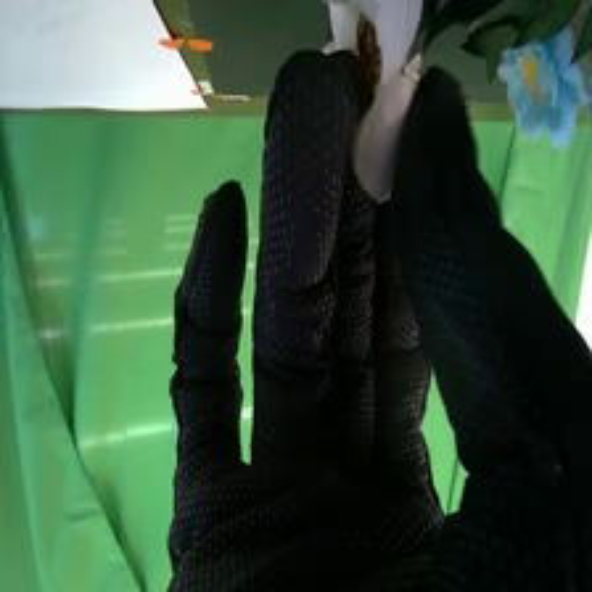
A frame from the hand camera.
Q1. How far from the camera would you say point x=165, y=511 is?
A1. 37.4 inches

